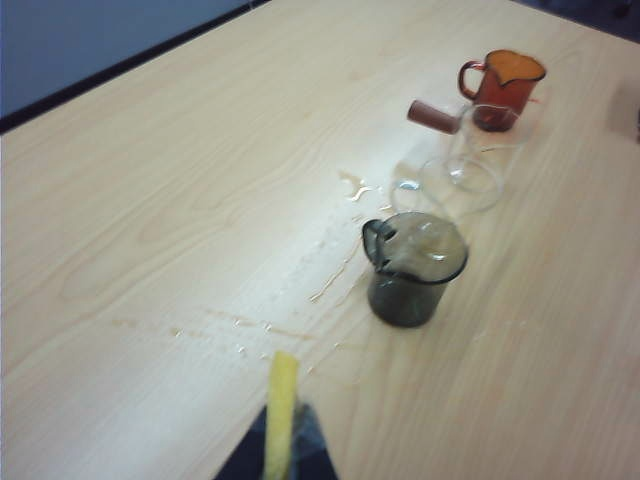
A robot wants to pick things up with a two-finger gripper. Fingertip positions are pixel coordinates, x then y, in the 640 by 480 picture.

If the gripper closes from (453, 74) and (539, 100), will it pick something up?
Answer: Yes

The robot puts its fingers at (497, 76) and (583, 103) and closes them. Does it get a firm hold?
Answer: No

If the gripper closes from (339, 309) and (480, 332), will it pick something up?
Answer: No

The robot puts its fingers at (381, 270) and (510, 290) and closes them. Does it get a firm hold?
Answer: No

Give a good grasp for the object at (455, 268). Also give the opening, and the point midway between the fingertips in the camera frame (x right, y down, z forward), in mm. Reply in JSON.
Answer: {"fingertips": [[347, 262], [473, 279]], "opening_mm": 87, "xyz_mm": [56, 21, 313]}

